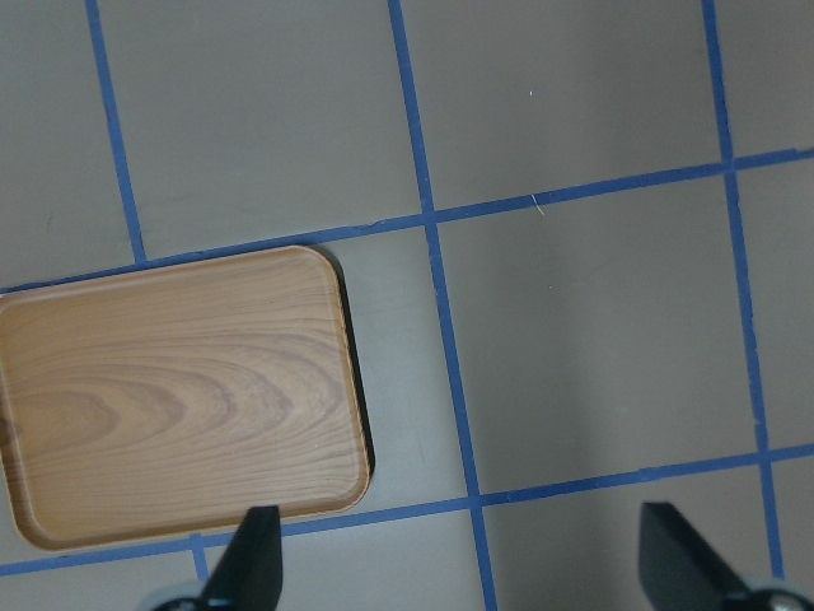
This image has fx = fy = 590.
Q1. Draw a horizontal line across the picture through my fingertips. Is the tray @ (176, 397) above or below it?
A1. Above

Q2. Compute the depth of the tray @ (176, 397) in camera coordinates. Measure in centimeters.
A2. About 49.9 cm

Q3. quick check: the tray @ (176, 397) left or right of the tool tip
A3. Left

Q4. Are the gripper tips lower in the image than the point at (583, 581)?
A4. No

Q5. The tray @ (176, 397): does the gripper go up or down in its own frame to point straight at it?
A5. Down

